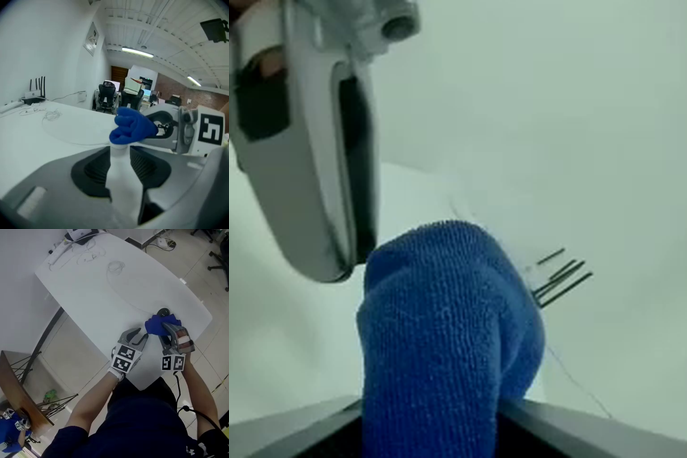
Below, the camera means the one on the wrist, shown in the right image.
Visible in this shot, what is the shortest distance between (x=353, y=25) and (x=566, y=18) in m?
1.129

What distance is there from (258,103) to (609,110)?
1.108 meters

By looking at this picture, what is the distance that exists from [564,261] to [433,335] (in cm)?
103.8

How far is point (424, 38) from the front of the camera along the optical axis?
38.78 inches

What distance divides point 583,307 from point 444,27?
3.730 feet

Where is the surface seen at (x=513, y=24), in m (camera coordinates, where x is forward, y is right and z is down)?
(0.933, 0.205, -0.744)

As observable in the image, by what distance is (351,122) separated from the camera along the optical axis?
15.4 centimetres

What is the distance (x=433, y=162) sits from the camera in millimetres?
1051

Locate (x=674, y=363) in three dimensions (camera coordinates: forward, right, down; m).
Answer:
(0.873, 0.821, 0.483)

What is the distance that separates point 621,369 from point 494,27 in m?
1.325

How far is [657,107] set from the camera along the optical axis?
2.954ft

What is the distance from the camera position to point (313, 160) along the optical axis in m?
0.094

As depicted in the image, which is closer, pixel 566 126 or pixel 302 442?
pixel 302 442

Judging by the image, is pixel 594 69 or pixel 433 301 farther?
pixel 594 69

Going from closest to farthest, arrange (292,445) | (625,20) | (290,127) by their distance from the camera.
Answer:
(292,445) → (290,127) → (625,20)

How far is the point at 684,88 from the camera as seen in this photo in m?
0.871

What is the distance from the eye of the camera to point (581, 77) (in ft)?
3.051

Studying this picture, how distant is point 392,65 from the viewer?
3.333 feet

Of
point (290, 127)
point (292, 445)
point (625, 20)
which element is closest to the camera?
point (292, 445)

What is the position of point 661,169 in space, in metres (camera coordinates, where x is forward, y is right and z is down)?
(0.931, 0.734, -0.224)

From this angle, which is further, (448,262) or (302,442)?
(448,262)

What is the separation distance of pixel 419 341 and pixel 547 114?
103.8cm

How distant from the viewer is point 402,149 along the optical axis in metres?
1.059
